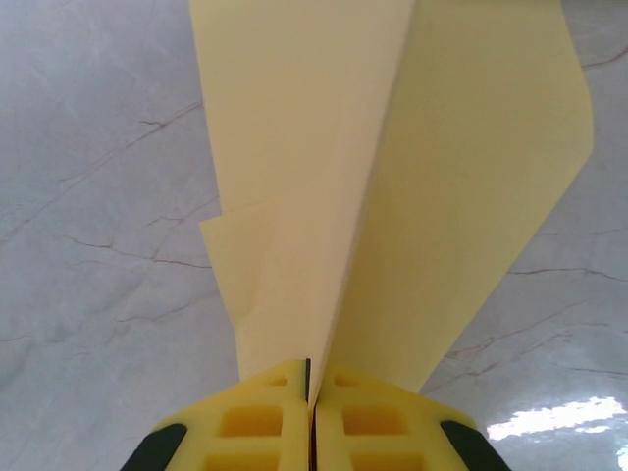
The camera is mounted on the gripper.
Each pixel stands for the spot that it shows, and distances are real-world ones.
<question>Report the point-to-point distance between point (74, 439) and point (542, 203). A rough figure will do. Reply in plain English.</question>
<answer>The segment joining point (74, 439) and point (542, 203) has a length of 15 centimeters.</answer>
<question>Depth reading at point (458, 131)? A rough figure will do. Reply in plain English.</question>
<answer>Looking through the camera, point (458, 131) is about 10 centimeters away.</answer>
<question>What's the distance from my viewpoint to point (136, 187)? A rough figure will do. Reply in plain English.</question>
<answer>As far as I can tell, point (136, 187) is 12 centimeters from the camera.</answer>
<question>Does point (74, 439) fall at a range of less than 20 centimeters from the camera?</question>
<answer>Yes.</answer>
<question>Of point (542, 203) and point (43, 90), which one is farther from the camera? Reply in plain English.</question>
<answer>In this photo, of point (43, 90) and point (542, 203), the more distant one is point (43, 90).</answer>
